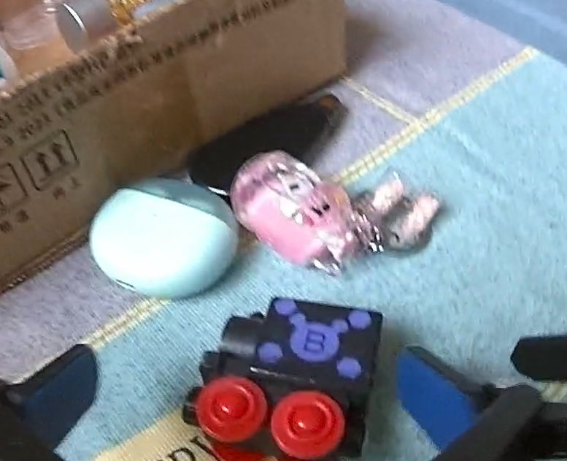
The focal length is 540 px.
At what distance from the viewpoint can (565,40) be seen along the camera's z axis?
0.56 metres

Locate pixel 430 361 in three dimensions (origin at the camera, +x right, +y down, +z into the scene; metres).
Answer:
(0.036, 0.032, 0.129)

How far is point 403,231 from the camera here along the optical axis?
209 mm

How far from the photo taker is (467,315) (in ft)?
0.62

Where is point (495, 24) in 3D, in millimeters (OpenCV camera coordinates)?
(276, -262, 627)

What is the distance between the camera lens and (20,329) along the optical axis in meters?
0.20

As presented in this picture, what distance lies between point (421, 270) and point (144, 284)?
10.4 centimetres

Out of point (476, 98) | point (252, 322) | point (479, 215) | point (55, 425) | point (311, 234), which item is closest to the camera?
point (55, 425)

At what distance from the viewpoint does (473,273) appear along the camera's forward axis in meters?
0.20

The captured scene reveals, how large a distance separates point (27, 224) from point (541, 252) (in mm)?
208

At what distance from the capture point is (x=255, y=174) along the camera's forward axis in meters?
0.21

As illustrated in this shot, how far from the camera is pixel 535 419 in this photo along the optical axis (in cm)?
8.2

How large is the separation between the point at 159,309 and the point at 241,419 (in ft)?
0.24

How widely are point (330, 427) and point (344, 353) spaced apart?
0.078 ft

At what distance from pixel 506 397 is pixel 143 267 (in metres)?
0.14

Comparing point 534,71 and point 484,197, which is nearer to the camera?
point 484,197

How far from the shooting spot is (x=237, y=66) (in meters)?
0.23

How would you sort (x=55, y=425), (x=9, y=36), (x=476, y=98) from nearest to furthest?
(x=55, y=425)
(x=476, y=98)
(x=9, y=36)

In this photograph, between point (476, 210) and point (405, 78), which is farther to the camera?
point (405, 78)

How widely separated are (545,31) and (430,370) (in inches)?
23.41

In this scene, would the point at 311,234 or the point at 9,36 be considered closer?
the point at 311,234

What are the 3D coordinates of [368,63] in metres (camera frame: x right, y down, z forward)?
(0.050, -0.096, 0.304)

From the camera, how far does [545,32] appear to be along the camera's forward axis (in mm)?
573
